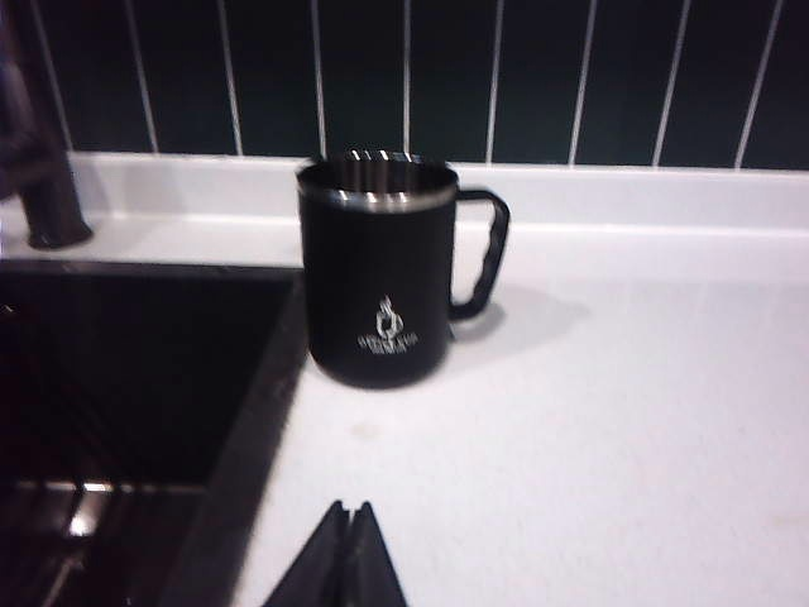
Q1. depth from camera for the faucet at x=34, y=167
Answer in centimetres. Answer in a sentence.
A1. The camera is separated from the faucet at x=34, y=167 by 43.9 centimetres.

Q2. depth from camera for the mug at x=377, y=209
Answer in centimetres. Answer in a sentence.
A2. The camera is separated from the mug at x=377, y=209 by 26.9 centimetres.

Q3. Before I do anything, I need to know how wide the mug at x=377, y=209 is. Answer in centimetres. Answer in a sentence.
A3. The real width of the mug at x=377, y=209 is roughly 11.2 centimetres.

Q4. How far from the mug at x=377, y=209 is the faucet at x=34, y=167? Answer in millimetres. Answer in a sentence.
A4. The distance from the faucet at x=34, y=167 to the mug at x=377, y=209 is 325 millimetres.

